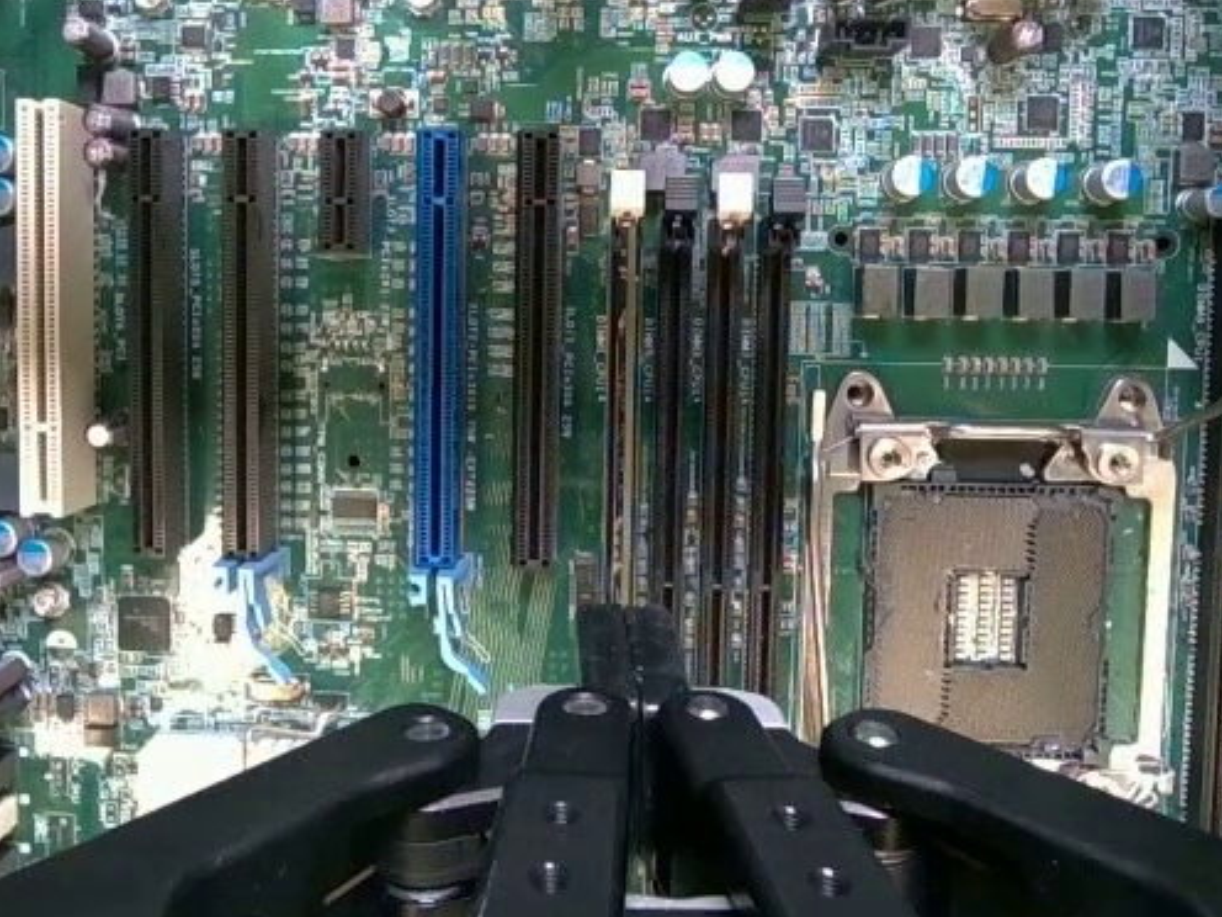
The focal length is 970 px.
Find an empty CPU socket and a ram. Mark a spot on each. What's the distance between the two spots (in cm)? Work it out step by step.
Empty CPU socket: at (989, 607), depth ~ 20.2 cm
Ram: at (627, 398), depth ~ 20.3 cm
Difference in the image plane ~ 8.8 cm
Depth difference = 20.3 - 20.2 = 0.1 cm
Straight-line distance = sqrt(difference in the image plane**2 + depth difference**2) = sqrt(8.8**2 + 0.1**2) = 8.8 cm
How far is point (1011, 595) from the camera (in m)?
0.201
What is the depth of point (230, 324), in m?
0.200
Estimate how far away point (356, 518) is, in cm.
21.0
